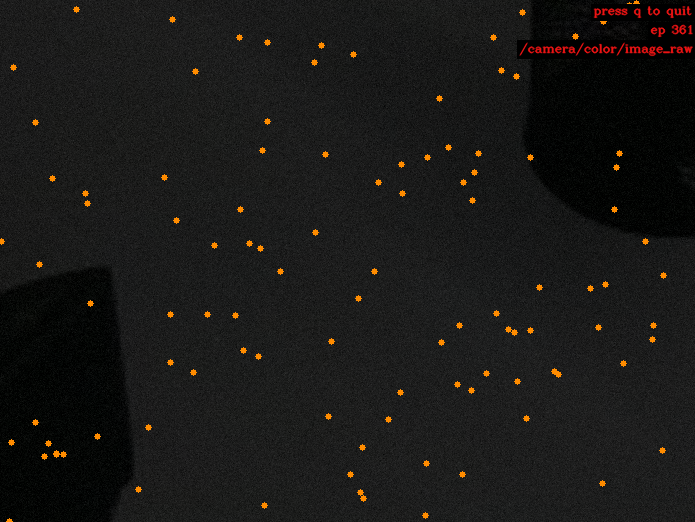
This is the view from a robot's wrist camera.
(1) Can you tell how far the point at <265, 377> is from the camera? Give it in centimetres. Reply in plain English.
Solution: The camera is 24.5 centimeters from the point at <265, 377>.
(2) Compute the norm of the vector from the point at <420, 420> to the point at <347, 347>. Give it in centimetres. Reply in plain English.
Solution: The distance is about 3.0 centimeters.
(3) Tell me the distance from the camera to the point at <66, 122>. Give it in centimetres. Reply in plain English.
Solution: Close to 32.2 centimeters.
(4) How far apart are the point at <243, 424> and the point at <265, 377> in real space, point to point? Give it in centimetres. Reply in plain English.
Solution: Around 1.4 centimeters.
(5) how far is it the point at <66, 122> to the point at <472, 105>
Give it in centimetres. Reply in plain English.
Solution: Somewhere around 13.3 centimeters.
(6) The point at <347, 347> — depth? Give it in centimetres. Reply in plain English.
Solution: Close to 24.9 centimeters.
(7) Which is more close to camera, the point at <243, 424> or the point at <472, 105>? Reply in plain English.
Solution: The point at <243, 424>, by the look of it.
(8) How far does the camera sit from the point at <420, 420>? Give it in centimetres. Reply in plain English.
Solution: 23.1 centimeters or so.
